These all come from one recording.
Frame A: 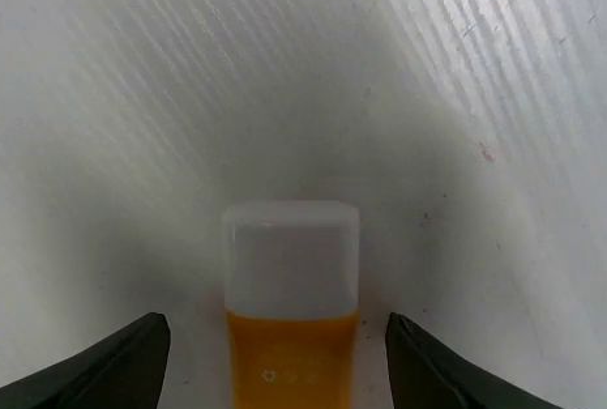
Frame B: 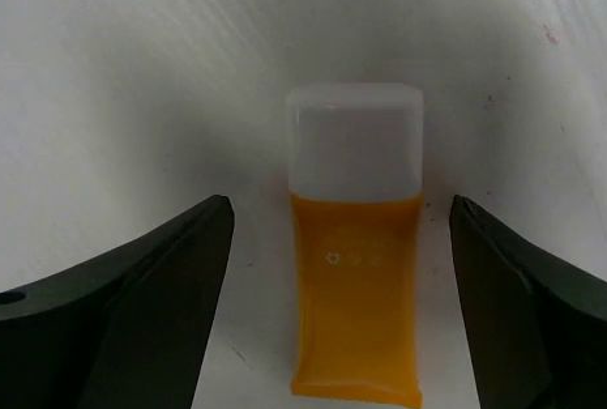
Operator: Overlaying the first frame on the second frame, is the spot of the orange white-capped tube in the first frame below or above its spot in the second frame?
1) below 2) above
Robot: 1)
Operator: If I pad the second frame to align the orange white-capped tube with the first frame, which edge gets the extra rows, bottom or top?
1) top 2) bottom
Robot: 1)
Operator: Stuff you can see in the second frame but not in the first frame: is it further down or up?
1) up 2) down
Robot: 2)
